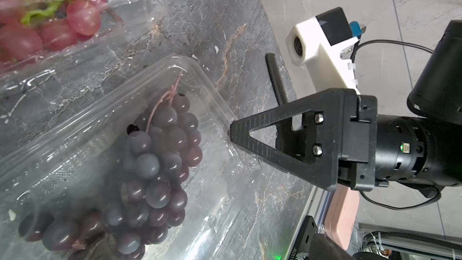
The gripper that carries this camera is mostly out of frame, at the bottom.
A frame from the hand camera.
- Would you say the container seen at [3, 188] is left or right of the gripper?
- Should be left.
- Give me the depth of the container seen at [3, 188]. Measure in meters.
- Its depth is about 0.135m.
